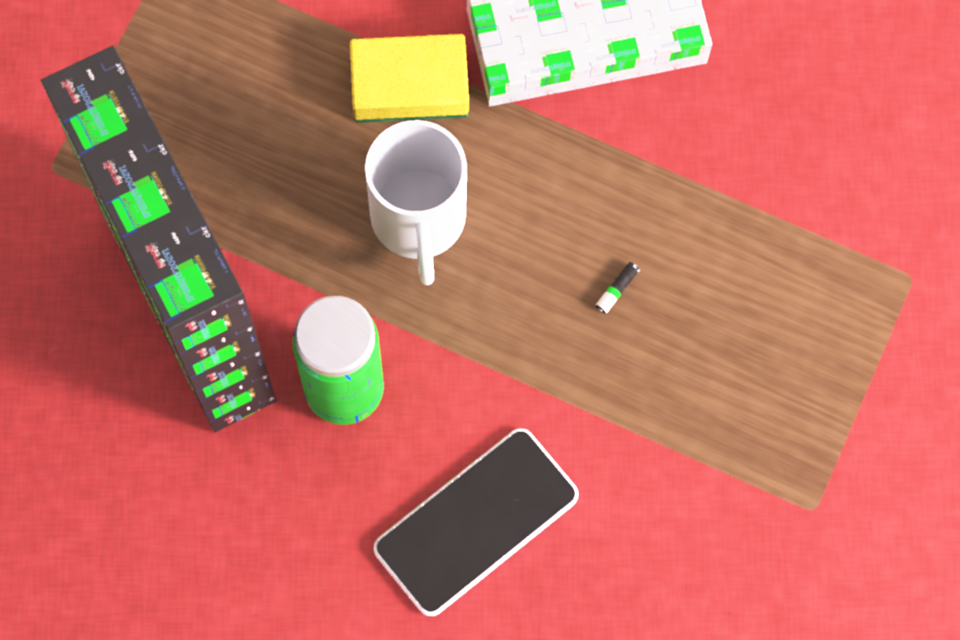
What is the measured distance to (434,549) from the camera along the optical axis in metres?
1.626

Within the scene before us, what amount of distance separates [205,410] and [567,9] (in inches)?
16.87

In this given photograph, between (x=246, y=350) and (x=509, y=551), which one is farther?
(x=509, y=551)

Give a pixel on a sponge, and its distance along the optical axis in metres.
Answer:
[409, 78], 1.704 metres

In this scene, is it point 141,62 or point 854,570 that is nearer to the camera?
point 854,570

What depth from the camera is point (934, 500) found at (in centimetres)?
165.0

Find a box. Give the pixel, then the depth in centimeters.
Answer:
(162, 236), 140.0 centimeters

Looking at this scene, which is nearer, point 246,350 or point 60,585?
point 246,350

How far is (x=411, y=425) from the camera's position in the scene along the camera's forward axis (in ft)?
5.449

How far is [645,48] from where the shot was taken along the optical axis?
1.707 meters

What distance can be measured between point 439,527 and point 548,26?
402mm

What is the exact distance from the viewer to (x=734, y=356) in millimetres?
1679

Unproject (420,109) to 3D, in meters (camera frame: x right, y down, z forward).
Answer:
(-0.046, -0.164, 1.708)

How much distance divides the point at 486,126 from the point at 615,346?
0.205m

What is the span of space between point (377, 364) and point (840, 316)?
37.5cm

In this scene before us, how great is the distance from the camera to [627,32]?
1711 mm

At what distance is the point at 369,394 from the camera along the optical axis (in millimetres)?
1603

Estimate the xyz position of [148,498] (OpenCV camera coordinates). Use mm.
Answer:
(-249, 134, 1642)

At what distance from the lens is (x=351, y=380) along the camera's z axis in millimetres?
1536
